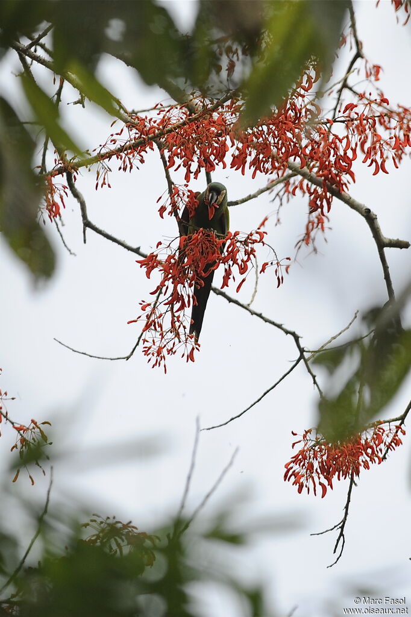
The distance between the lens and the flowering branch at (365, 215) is 8 ft.
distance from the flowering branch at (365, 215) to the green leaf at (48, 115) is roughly 4 ft
